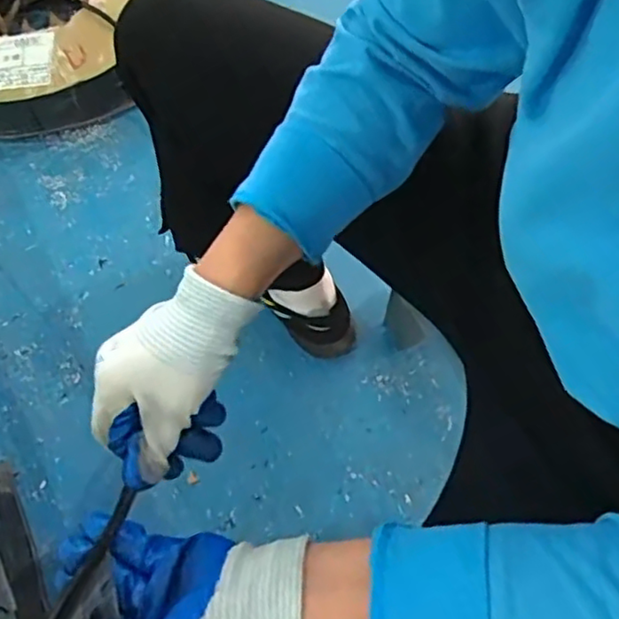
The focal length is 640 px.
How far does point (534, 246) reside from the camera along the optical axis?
326 millimetres

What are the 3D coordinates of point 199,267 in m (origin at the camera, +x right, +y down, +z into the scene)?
(-0.071, -0.028, 0.404)

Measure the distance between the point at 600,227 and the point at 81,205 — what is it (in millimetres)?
803

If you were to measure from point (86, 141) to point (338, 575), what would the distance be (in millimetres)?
825

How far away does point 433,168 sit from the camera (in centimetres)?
50.5

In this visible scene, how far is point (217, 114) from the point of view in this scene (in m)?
0.558

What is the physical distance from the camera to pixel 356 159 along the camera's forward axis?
1.314 feet

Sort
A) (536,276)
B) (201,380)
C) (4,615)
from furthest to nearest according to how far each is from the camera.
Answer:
(4,615) → (201,380) → (536,276)

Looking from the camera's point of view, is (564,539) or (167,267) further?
(167,267)

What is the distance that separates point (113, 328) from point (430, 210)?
1.671 feet

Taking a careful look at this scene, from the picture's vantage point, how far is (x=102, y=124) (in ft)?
3.202

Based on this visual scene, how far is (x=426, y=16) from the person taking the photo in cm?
34.6

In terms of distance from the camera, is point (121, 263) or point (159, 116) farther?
point (121, 263)

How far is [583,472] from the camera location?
1.620ft

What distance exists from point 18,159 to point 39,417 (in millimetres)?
413

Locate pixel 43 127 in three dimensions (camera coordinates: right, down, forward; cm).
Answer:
(-41.8, -28.5, 94.8)

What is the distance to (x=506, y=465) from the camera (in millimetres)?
503

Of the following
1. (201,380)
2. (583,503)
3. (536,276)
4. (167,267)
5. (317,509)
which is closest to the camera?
(536,276)

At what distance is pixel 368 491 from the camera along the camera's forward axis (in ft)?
2.571

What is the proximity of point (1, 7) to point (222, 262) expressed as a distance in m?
0.912

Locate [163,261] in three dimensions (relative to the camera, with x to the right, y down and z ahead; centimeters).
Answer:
(-20.5, -6.9, 88.1)

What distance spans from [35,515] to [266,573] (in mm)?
519

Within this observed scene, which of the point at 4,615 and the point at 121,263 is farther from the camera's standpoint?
the point at 121,263
